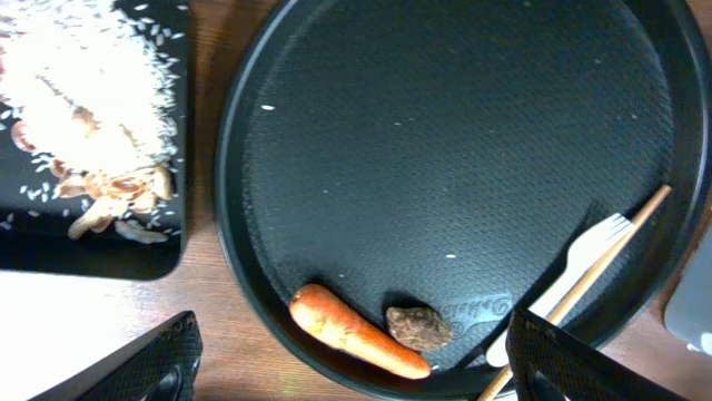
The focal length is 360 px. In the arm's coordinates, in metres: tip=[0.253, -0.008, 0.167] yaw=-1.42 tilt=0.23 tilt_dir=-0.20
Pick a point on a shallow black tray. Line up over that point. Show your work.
Shallow black tray: pixel (38, 250)
Spot straight below the gripper: (336, 191)
Offset right in the picture ~ -0.202 m
Offset up in the picture ~ -0.036 m
Picture right, in the arm's axes = (cos(yaw), sin(yaw)) = (cos(-1.42), sin(-1.42)) = (0.150, -0.989)
Picture up, in the arm's axes = (-sin(yaw), cos(yaw)) = (0.989, 0.150)
Move = offset right * picture right + offset up * picture up = -0.202 * (0.150, -0.989) + (-0.036) * (0.989, 0.150) = (-0.066, 0.194) m
Goal = tip + move = (0.253, -0.008) + (-0.066, 0.194) = (0.187, 0.186) m
Distance to move = sqrt((-0.066)**2 + 0.194**2) = 0.205 m
Lined up already (within 0.02 m)? 0.205 >= 0.02, so no
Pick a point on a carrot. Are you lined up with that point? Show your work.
Carrot: pixel (323, 315)
Spot straight below the gripper: (336, 191)
Offset right in the picture ~ -0.011 m
Offset up in the picture ~ -0.084 m
Picture right, in the arm's axes = (cos(yaw), sin(yaw)) = (cos(-1.42), sin(-1.42)) = (0.150, -0.989)
Picture up, in the arm's axes = (-sin(yaw), cos(yaw)) = (0.989, 0.150)
Move = offset right * picture right + offset up * picture up = -0.011 * (0.150, -0.989) + (-0.084) * (0.989, 0.150) = (-0.085, -0.002) m
Goal = tip + move = (0.253, -0.008) + (-0.085, -0.002) = (0.168, -0.010) m
Distance to move = sqrt((-0.085)**2 + (-0.002)**2) = 0.085 m
Lined up (within 0.02 m)? 0.085 >= 0.02, so no
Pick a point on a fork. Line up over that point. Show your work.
Fork: pixel (602, 235)
Spot straight below the gripper: (336, 191)
Offset right in the picture ~ 0.213 m
Offset up in the picture ~ -0.037 m
Picture right, in the arm's axes = (cos(yaw), sin(yaw)) = (cos(-1.42), sin(-1.42)) = (0.150, -0.989)
Picture up, in the arm's axes = (-sin(yaw), cos(yaw)) = (0.989, 0.150)
Move = offset right * picture right + offset up * picture up = 0.213 * (0.150, -0.989) + (-0.037) * (0.989, 0.150) = (-0.005, -0.216) m
Goal = tip + move = (0.253, -0.008) + (-0.005, -0.216) = (0.248, -0.224) m
Distance to move = sqrt((-0.005)**2 + (-0.216)**2) = 0.216 m
Lined up already (within 0.02 m)? 0.216 >= 0.02, so no
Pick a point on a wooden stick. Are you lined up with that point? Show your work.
Wooden stick: pixel (574, 295)
Spot straight below the gripper: (336, 191)
Offset right in the picture ~ 0.198 m
Offset up in the picture ~ -0.091 m
Picture right, in the arm's axes = (cos(yaw), sin(yaw)) = (cos(-1.42), sin(-1.42)) = (0.150, -0.989)
Picture up, in the arm's axes = (-sin(yaw), cos(yaw)) = (0.989, 0.150)
Move = offset right * picture right + offset up * picture up = 0.198 * (0.150, -0.989) + (-0.091) * (0.989, 0.150) = (-0.060, -0.209) m
Goal = tip + move = (0.253, -0.008) + (-0.060, -0.209) = (0.193, -0.217) m
Distance to move = sqrt((-0.060)**2 + (-0.209)**2) = 0.217 m
Lined up (within 0.02 m)? 0.217 >= 0.02, so no
